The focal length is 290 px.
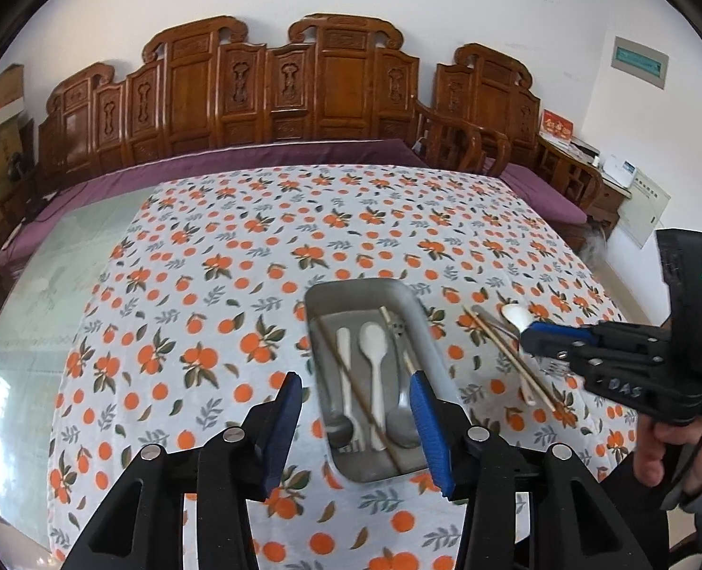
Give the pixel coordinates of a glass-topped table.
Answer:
[35,287]

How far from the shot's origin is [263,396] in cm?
27.3

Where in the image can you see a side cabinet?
(611,200)

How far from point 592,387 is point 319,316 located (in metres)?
0.292

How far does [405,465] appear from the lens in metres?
0.233

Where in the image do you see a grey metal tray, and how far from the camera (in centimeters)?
(419,316), 31.3 centimeters

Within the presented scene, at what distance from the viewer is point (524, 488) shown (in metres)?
0.056

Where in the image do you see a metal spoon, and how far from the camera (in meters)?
(402, 426), 0.257 meters

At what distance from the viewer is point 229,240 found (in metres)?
0.451

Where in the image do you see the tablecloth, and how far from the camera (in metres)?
[216, 291], 0.369 metres

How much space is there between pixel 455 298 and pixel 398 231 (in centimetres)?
17.0

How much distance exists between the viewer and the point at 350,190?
60.7 cm

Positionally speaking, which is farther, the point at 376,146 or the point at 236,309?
the point at 376,146

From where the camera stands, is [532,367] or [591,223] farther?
[591,223]

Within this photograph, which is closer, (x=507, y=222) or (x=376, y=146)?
(x=507, y=222)

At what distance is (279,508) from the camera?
0.195 metres

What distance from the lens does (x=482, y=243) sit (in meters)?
0.514

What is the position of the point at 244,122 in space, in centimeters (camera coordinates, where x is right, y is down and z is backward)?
(-48.0, -74.1, -110.8)

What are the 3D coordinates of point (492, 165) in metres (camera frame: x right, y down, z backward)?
(0.549, -0.482, -0.984)

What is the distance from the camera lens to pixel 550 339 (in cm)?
16.9

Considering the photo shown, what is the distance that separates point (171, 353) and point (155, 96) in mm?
1360

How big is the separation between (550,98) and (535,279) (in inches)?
67.09
